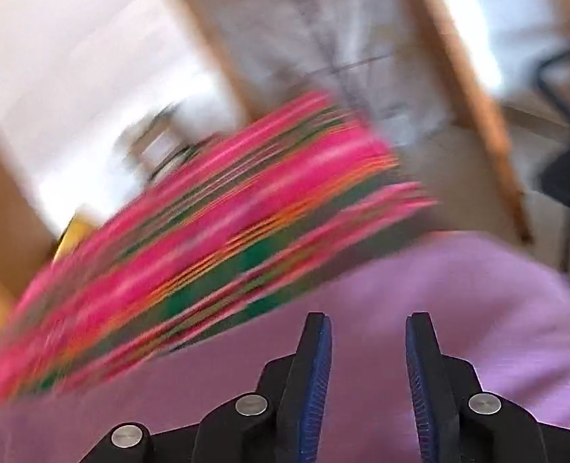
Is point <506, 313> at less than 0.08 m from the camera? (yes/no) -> No
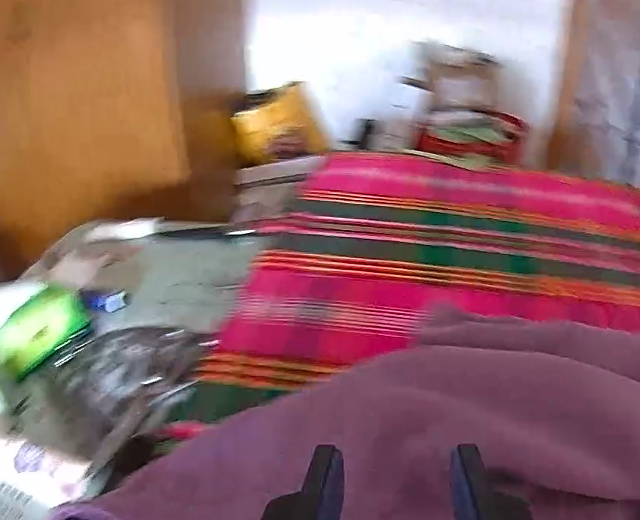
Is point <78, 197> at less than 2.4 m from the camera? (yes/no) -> Yes
